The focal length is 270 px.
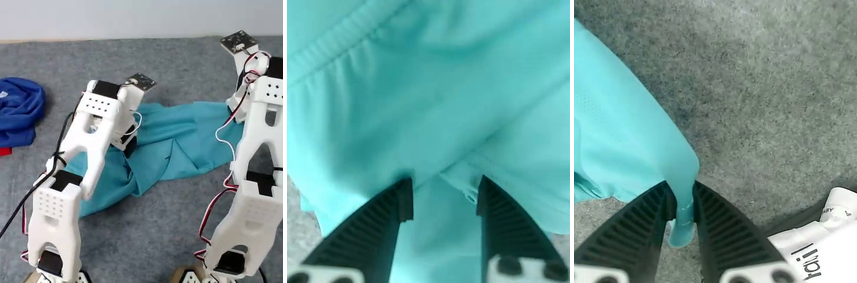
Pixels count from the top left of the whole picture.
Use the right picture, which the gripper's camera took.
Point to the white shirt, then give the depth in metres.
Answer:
(840,238), 0.208 metres

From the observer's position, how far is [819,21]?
205 millimetres

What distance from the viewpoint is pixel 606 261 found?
7.9 cm

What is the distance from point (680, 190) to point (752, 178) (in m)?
0.113

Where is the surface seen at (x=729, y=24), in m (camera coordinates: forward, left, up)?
(0.195, -0.010, 0.084)

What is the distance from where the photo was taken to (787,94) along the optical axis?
0.217 metres

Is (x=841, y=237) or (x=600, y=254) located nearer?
(x=600, y=254)

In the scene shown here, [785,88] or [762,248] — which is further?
[785,88]

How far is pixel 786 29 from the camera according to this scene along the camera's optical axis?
203mm

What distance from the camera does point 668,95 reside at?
202 mm

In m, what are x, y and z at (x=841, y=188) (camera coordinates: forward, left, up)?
(0.233, -0.106, -0.039)

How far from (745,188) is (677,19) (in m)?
0.144

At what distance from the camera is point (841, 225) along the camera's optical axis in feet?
0.693

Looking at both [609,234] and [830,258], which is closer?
[609,234]

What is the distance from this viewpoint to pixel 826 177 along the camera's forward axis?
0.243 meters

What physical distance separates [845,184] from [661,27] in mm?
203

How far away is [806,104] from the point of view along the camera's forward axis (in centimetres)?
22.2

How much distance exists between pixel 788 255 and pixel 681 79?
157mm
